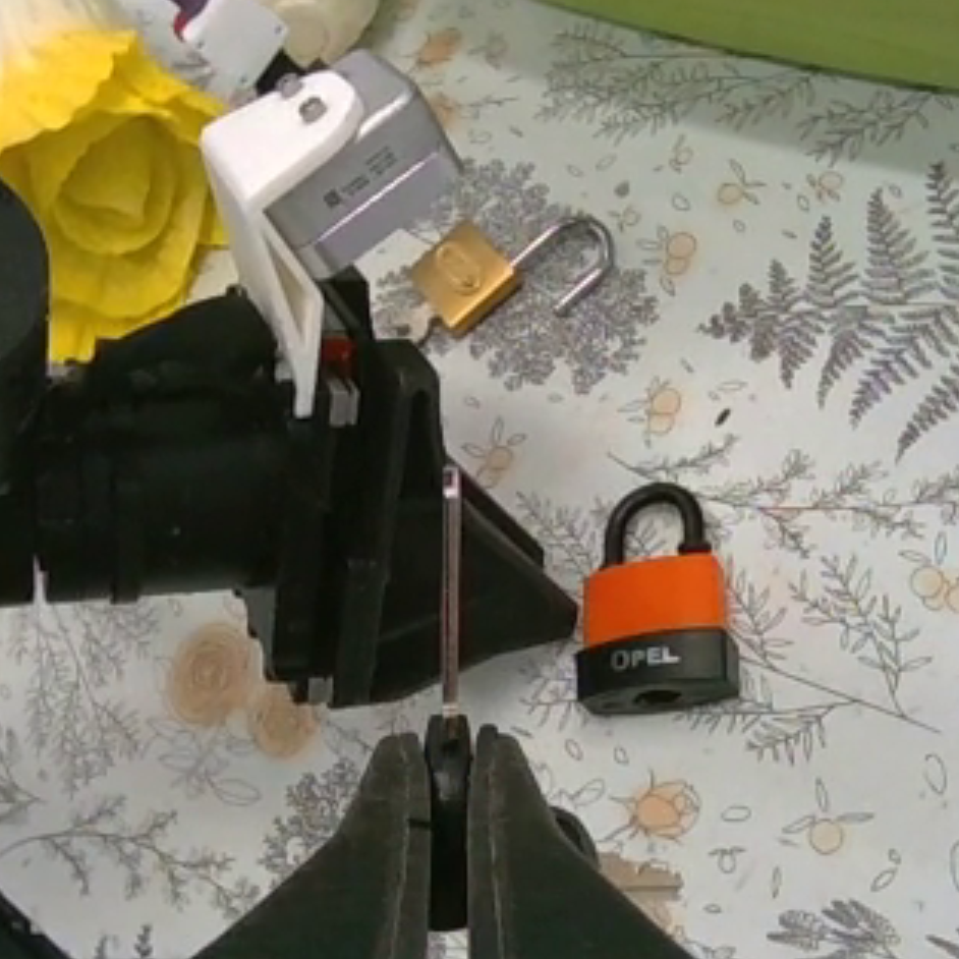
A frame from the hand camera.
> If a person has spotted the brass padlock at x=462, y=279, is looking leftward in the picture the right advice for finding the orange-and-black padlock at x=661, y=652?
no
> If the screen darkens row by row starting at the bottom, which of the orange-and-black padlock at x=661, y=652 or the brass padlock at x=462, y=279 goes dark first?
the orange-and-black padlock
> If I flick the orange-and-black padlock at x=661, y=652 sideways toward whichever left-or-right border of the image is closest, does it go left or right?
right
